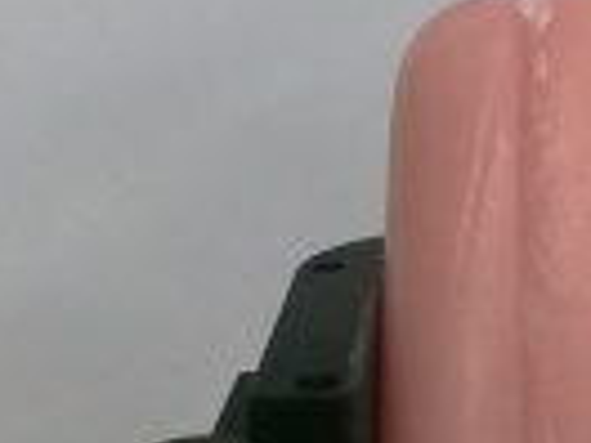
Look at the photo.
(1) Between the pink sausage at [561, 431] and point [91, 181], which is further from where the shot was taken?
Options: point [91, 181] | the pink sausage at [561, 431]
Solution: point [91, 181]
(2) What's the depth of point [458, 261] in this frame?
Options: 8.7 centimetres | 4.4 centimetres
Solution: 8.7 centimetres
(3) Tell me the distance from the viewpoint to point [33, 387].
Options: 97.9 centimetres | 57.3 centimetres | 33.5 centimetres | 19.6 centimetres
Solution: 19.6 centimetres
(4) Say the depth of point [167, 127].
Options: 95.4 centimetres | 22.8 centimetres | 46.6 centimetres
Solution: 22.8 centimetres
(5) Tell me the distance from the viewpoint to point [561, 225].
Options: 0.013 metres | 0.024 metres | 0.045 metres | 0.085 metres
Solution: 0.085 metres
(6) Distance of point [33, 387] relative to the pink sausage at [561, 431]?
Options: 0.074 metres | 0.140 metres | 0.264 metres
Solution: 0.140 metres
